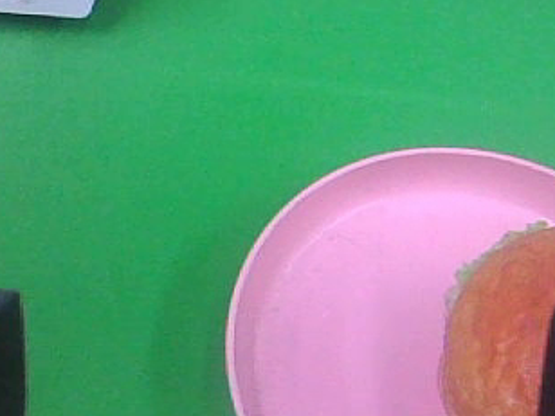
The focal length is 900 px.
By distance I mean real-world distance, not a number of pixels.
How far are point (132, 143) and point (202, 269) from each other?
9.1cm

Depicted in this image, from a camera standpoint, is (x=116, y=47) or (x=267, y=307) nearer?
(x=267, y=307)

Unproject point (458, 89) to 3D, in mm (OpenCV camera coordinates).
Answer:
(104, -68, 509)

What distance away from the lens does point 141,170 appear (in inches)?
18.31

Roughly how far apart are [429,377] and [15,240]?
20.3 cm

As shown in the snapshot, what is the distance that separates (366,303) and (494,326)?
0.336 ft

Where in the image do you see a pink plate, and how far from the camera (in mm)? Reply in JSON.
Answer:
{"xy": [332, 355], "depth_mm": 390}

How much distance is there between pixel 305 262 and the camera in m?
0.416

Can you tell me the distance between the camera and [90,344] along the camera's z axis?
0.401m

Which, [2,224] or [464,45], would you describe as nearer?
[2,224]

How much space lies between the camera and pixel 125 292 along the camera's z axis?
16.47 inches

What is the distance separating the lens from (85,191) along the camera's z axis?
45.5 centimetres

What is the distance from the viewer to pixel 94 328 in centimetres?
40.6

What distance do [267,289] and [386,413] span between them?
73 mm

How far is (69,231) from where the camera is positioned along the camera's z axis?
1.443ft

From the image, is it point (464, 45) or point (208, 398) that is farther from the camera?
point (464, 45)

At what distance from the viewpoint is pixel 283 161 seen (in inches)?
18.52

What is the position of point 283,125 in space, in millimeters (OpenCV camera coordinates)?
(3, -45, 487)
